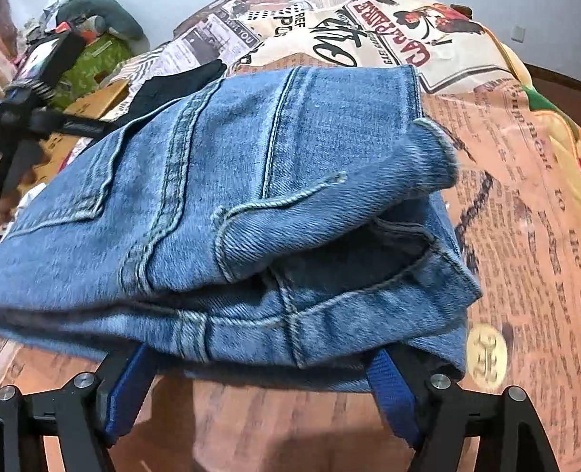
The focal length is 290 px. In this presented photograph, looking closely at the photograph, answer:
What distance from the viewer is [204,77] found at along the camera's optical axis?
44.9cm

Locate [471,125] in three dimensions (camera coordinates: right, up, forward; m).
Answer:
(0.208, 0.126, 0.273)

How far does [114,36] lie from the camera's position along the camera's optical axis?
3.951 feet

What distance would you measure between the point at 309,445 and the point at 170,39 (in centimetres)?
191.0

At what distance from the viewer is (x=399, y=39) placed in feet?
1.130

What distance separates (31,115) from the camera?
15.4 cm

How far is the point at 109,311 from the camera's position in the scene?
0.090 m

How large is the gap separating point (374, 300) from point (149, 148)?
10.2 cm

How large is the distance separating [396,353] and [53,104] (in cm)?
200.8

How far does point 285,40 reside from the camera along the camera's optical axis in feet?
1.180

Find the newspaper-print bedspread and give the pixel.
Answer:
[529,225]

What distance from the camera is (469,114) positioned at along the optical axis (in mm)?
283

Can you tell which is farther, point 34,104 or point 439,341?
point 34,104

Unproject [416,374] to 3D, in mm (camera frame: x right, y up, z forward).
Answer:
(38, -40, 74)

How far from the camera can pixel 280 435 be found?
0.092m

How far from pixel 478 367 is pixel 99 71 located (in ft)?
5.942

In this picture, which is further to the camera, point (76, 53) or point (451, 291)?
point (76, 53)

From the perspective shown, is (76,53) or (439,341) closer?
(439,341)

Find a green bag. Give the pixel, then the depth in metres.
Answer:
(95, 63), 1.130 metres
